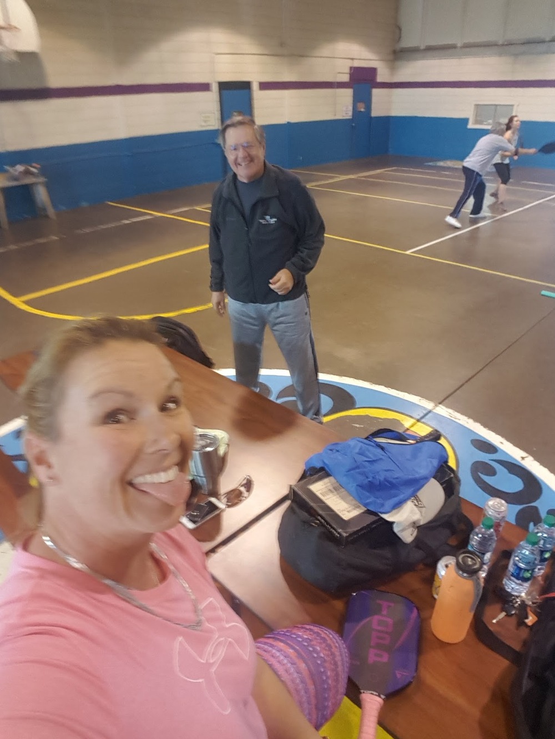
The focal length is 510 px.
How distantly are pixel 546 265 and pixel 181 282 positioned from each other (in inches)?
178

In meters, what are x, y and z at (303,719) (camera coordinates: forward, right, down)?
(1.19, 0.06, 0.82)

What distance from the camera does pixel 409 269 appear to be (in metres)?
6.33

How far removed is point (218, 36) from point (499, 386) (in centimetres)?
1120

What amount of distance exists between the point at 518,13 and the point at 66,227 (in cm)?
1257

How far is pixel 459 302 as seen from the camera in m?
5.38

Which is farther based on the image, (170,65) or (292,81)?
(292,81)

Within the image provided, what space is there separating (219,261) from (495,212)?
752 cm

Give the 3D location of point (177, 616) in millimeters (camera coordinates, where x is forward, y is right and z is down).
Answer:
(968, -190, 472)

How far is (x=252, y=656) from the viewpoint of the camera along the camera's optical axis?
1.08 m

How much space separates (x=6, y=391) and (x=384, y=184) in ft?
32.2

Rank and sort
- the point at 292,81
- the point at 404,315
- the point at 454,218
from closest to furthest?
the point at 404,315 < the point at 454,218 < the point at 292,81

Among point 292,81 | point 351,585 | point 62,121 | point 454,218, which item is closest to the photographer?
point 351,585

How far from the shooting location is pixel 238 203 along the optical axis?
2.70 m

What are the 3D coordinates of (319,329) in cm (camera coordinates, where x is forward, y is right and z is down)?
(484, 41, -38)

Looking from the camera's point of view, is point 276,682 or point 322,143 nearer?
point 276,682

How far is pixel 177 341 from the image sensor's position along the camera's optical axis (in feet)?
9.50

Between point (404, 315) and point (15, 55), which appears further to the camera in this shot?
point (15, 55)

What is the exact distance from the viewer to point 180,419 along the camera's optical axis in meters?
0.96

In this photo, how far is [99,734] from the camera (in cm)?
72

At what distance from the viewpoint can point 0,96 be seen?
860 cm

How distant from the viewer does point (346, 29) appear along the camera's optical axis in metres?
14.0

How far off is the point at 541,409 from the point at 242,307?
87.2 inches
